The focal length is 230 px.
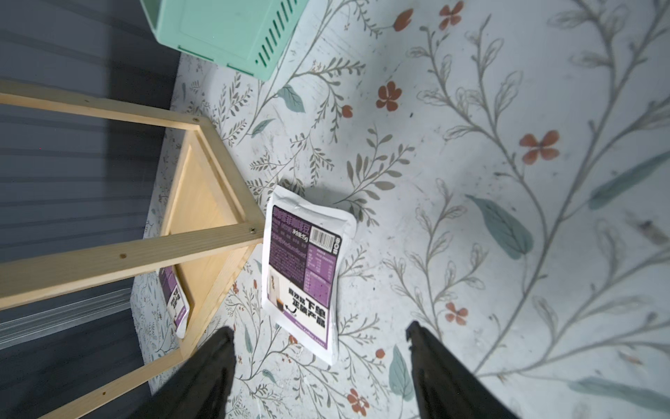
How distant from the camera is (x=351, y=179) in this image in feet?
0.567

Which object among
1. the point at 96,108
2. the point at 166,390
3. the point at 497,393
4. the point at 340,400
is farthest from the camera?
the point at 96,108

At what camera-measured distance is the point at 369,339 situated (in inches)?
6.81

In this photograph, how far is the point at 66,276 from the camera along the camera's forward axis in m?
0.133

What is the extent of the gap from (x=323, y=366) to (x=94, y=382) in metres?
0.826

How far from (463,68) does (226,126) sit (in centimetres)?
25.3

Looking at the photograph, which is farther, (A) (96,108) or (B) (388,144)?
(A) (96,108)

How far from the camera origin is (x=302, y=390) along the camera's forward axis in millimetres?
226

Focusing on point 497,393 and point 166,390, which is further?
point 497,393

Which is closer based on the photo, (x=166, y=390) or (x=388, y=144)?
(x=166, y=390)

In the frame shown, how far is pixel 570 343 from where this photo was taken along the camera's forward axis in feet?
0.339

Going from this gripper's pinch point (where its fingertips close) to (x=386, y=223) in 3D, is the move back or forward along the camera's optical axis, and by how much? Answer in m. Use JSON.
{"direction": "forward", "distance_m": 0.061}

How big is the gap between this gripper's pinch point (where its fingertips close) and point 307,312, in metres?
0.108

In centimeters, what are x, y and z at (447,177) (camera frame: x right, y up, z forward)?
(6.8, 1.4, 13.1)

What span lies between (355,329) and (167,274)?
1.068 feet

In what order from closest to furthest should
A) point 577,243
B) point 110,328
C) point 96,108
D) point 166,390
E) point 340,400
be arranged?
point 166,390, point 577,243, point 340,400, point 96,108, point 110,328

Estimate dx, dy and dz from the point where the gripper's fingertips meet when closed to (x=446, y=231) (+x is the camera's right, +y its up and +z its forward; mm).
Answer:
(68, 37, 37)

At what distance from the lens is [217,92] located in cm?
29.4

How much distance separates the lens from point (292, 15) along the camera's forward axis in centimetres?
19.3

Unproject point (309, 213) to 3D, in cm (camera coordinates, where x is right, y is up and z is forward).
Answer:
(-1.2, -0.6, 18.6)

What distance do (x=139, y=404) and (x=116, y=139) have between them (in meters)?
0.682

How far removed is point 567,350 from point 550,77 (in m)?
0.112

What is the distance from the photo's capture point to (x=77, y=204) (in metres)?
0.490

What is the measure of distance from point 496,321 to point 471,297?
0.047 feet

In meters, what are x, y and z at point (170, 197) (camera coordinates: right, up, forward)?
(-0.238, 0.011, 0.362)

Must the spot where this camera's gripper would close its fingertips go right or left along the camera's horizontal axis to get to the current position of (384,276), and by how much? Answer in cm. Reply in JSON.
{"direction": "right", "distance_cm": 4.0}

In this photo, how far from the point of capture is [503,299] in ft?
0.386
